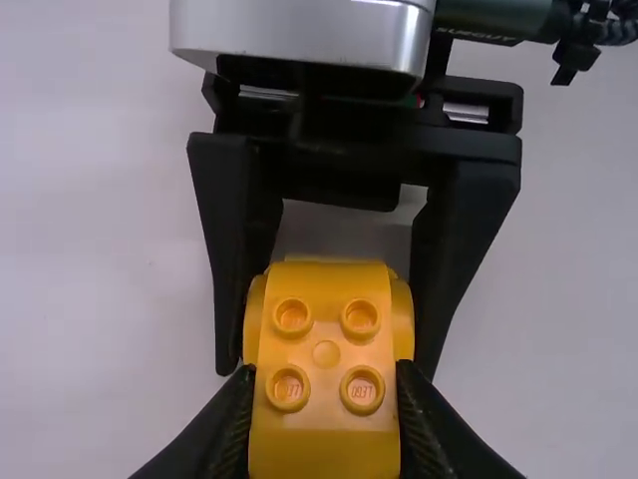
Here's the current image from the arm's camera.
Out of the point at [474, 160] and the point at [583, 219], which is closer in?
The point at [474, 160].
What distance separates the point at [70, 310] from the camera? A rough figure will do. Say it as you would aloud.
Six inches.
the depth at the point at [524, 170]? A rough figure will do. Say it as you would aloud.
Eight inches.
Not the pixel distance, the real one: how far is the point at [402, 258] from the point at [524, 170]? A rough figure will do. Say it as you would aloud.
Four inches.
